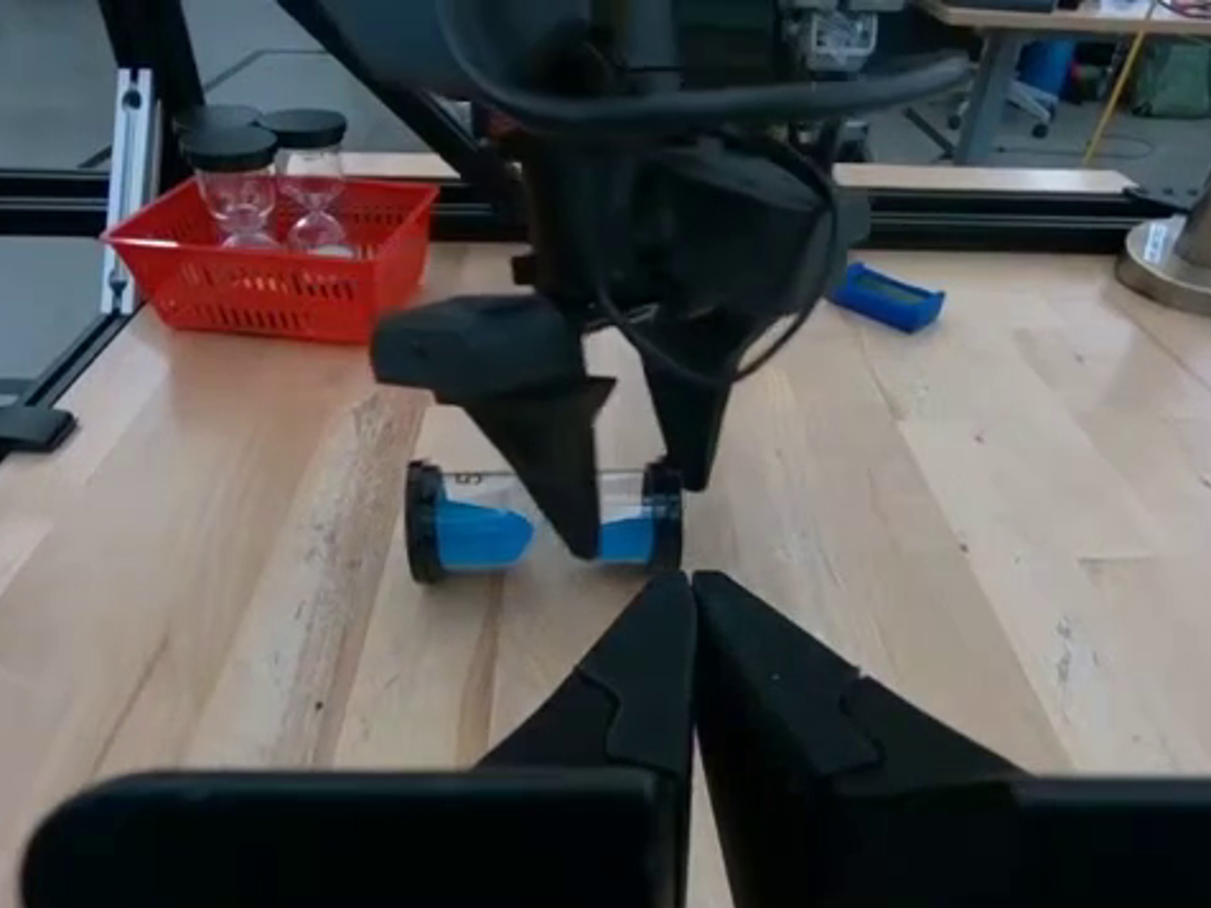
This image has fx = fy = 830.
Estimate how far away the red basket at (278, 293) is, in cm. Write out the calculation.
True size ≈ 15.8 cm
Edges: (123, 258), (423, 262)
Size in the image = √((423 - 123)² + (262 - 258)²) = 300 px
Distance from the camera = focal length × true size / size in the image = 830 × 15.8 / 300 = 43.7 cm
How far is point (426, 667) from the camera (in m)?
0.287
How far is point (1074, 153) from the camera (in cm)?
319.0
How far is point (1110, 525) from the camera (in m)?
0.354
